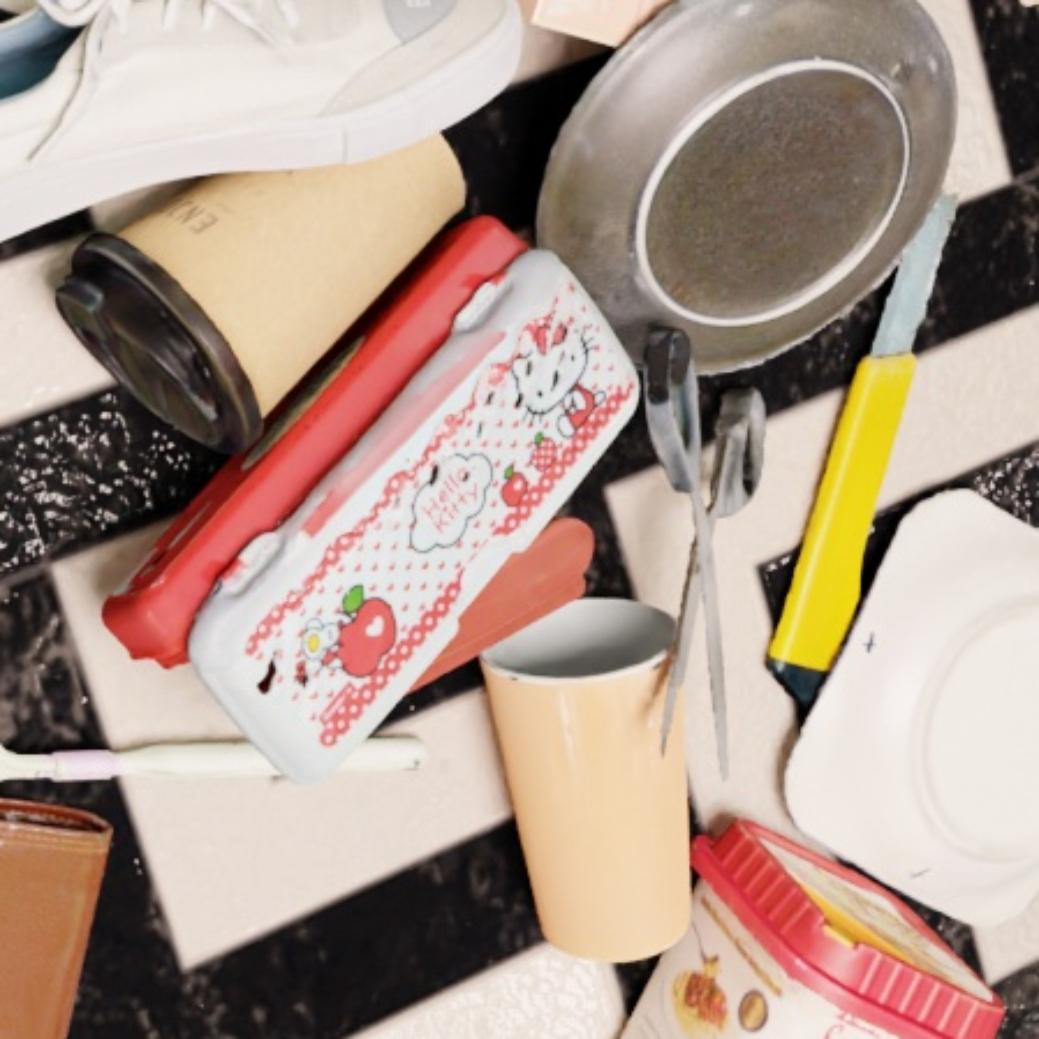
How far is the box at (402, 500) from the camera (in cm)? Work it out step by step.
Edges: (596, 303), (216, 701)
Real size parallel to the image plane ≈ 19.4 cm
Apparent size = √((596 − 216)² + (701 − 303)²) = 550 px
Focal length ≈ 2120 px
Depth = focal length × real size ÷ apparent size = 2120 × 19.4 ÷ 550 = 74.8 cm
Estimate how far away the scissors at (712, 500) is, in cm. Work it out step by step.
Edges: (652, 329), (723, 780)
Real size parallel to the image plane ≈ 17.3 cm
Apparent size = √((723 − 652)² + (780 − 329)²) = 457 px
Depth = focal length × real size ÷ apparent size = 2120 × 17.3 ÷ 457 = 80.3 cm
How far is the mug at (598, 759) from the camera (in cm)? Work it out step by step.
Edges: (580, 598), (607, 964)
Real size parallel to the image plane ≈ 14.2 cm
Apparent size = √((607 − 580)² + (964 − 598)²) = 367 px
Depth = focal length × real size ÷ apparent size = 2120 × 14.2 ÷ 367 = 82.0 cm
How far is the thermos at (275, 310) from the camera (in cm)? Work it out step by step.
Edges: (435, 136), (171, 429)
Real size parallel to the image plane ≈ 14.0 cm
Apparent size = √((435 − 171)² + (429 − 136)²) = 394 px
Depth = focal length × real size ÷ apparent size = 2120 × 14.0 ÷ 394 = 75.3 cm
